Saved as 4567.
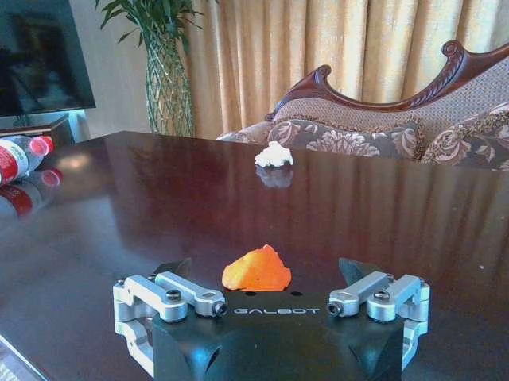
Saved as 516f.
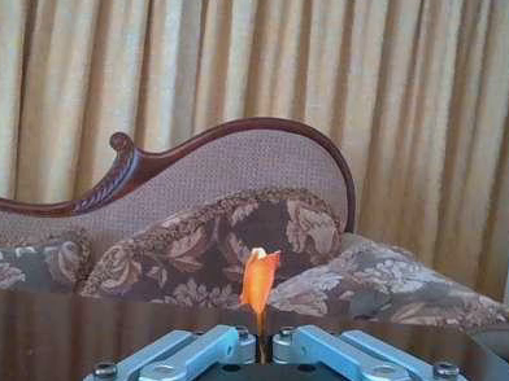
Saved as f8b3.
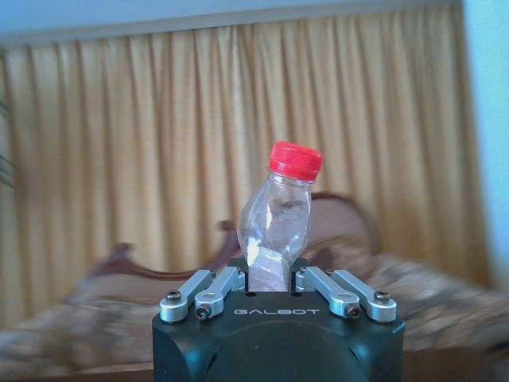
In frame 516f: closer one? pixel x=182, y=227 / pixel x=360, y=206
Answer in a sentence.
The closer one is pixel x=182, y=227.
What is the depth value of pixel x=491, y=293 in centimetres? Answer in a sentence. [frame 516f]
Pixel x=491, y=293 sits about 248.1 centimetres away.
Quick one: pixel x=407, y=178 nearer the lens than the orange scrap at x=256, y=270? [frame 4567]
no
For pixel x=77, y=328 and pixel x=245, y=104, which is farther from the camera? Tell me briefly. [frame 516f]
Pixel x=245, y=104.
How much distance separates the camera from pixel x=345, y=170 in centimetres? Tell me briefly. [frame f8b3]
Looks like 196.9 centimetres.
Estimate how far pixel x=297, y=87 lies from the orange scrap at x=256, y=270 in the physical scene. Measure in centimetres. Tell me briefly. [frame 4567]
Somewhere around 163.8 centimetres.
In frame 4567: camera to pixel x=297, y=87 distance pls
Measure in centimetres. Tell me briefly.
Somewhere near 170.5 centimetres.
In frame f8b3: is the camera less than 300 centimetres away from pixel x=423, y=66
yes
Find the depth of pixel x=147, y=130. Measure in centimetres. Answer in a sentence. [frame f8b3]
The camera is 196.1 centimetres from pixel x=147, y=130.
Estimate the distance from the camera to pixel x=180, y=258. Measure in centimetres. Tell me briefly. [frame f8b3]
195.6 centimetres from the camera.
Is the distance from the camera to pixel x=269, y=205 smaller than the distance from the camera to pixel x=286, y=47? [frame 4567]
yes
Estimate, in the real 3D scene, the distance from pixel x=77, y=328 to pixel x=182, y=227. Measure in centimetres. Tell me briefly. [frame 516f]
Looks like 101.6 centimetres.
